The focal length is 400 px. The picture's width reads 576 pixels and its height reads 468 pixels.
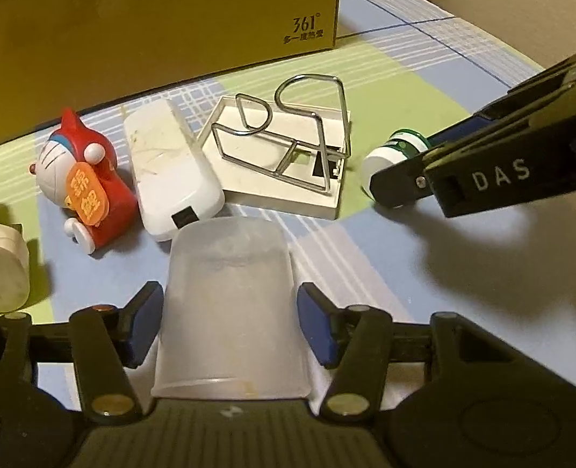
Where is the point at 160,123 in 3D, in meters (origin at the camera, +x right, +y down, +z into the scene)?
(-0.072, -0.062, 0.213)

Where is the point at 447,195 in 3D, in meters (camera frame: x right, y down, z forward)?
(0.052, -0.011, 0.123)

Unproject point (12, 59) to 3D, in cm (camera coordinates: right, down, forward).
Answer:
(-17.6, -11.0, 19.5)

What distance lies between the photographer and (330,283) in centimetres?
18.0

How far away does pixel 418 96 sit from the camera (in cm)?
27.5

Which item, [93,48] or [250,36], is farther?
[250,36]

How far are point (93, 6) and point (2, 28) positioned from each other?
2.44 inches

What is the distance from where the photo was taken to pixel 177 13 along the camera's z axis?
231 millimetres

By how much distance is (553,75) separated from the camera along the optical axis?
14.0cm

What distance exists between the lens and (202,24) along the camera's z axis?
0.809 feet

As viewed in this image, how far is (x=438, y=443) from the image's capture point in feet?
0.176

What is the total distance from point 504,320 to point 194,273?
0.467 ft

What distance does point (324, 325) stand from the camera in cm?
11.3

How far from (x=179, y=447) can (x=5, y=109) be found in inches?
10.69

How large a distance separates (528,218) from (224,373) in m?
0.189

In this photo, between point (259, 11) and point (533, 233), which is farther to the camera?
point (259, 11)

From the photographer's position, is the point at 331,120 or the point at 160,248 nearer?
the point at 160,248

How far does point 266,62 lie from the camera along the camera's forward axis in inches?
11.83

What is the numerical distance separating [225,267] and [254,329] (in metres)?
0.027

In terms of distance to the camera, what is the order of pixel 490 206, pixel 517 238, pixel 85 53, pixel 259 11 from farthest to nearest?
pixel 259 11 > pixel 85 53 > pixel 517 238 > pixel 490 206

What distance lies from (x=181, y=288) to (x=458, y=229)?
0.144 m

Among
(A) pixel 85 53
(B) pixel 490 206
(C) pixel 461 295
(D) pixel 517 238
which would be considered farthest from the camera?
(A) pixel 85 53

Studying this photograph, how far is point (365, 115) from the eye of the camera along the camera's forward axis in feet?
0.850
